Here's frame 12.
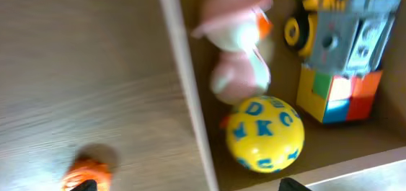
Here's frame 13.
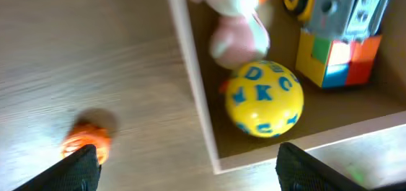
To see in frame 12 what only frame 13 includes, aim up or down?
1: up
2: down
2
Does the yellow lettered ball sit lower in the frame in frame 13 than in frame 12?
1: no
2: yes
1
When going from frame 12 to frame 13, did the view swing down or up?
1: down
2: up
1
